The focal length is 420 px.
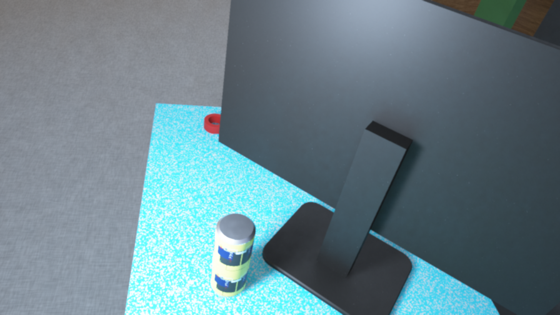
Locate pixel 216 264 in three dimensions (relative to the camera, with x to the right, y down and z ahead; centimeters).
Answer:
(-8.7, 14.7, 57.6)

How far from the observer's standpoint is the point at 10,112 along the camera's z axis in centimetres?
209.0

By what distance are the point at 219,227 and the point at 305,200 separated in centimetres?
28.2

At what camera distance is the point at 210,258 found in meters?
0.665

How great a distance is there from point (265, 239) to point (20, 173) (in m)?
1.549

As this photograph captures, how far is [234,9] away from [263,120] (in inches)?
6.53

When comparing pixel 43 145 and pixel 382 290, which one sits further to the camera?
pixel 43 145

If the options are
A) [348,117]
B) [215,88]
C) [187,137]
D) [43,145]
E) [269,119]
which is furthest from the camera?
[215,88]

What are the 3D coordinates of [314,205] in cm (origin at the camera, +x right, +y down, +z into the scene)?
(6.5, 8.9, 77.8)

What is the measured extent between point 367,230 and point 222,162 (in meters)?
0.358

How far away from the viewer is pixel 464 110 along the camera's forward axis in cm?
46.1

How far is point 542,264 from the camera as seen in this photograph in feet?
1.632

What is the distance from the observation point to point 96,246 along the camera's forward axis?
159.4cm

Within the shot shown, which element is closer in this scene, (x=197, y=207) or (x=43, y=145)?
(x=197, y=207)

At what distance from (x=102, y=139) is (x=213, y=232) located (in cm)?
156.0

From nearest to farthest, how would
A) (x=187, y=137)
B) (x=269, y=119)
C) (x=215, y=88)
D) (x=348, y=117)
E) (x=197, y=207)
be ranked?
1. (x=348, y=117)
2. (x=269, y=119)
3. (x=197, y=207)
4. (x=187, y=137)
5. (x=215, y=88)

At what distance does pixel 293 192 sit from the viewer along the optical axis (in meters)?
0.809

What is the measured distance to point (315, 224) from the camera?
2.438 feet

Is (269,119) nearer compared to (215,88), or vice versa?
(269,119)

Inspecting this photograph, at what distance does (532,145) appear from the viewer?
1.440ft

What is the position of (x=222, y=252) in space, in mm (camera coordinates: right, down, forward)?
(-75, 125, 550)

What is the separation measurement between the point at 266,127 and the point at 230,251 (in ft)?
0.653

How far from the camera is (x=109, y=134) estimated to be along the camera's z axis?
6.844ft
